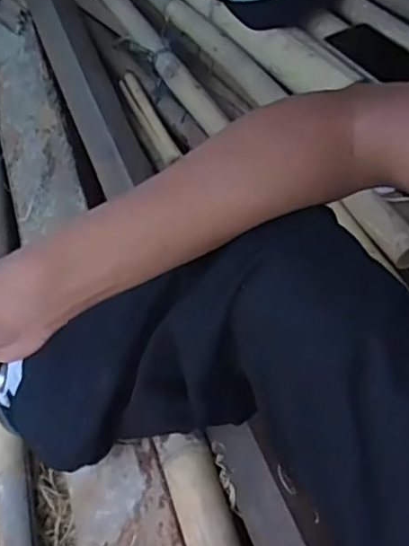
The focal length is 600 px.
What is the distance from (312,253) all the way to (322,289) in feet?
0.081

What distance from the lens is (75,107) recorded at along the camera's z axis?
937 millimetres

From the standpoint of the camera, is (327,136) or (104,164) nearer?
(327,136)

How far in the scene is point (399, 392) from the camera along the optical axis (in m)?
0.347

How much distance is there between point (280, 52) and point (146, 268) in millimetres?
637

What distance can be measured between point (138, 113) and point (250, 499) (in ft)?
2.273

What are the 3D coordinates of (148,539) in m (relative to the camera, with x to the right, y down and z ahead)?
(-0.056, 0.270, 0.599)

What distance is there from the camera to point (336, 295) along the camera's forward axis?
13.80 inches

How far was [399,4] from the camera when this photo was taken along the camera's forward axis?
0.843 m

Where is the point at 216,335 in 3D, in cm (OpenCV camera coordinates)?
(0.7, 4.0, 37.8)

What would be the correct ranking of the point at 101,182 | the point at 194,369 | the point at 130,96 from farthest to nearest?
1. the point at 130,96
2. the point at 101,182
3. the point at 194,369

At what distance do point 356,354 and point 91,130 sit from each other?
2.156 ft

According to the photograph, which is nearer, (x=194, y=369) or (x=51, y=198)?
(x=194, y=369)

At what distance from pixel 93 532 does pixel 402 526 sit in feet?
1.242

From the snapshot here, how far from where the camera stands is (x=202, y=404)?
16.58 inches

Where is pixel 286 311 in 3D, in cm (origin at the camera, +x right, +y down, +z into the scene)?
(4.8, 2.3, 35.0)

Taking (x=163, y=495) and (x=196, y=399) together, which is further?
(x=163, y=495)

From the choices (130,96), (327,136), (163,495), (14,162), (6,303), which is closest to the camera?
(6,303)

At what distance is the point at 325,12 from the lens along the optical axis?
35.79 inches

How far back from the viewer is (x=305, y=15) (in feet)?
3.020

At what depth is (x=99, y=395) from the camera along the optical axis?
1.635ft

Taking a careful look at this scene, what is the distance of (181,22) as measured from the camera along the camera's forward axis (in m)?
1.048

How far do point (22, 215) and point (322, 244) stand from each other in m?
0.623
